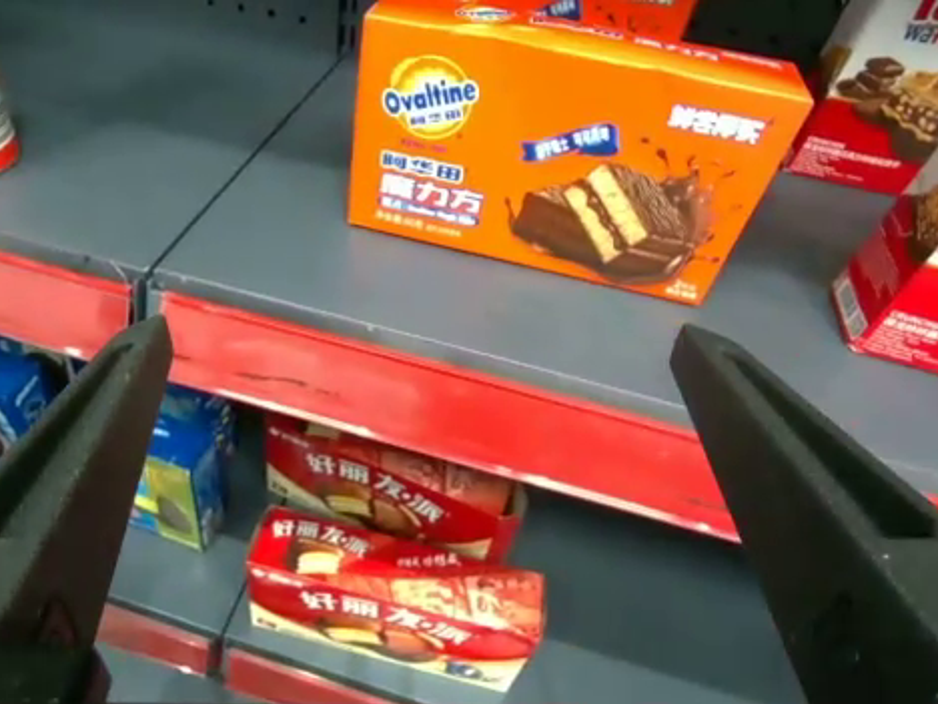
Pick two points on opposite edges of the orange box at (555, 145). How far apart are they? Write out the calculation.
Real size ~ 17.7 cm
Endpoints: (358, 106), (764, 188)
Apparent size = sqrt((764 - 358)**2 + (188 - 106)**2) = 414 px
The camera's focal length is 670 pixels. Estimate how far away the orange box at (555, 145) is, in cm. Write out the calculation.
Distance = focal length * real size / apparent size = 670 * 17.7 / 414 = 28.6 cm
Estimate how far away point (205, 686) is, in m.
0.634
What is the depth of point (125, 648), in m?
0.634
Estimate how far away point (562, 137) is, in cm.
28.3
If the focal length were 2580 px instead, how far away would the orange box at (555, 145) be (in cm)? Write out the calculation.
Distance = focal length * real size / apparent size = 2580 * 17.7 / 414 = 110.3 cm
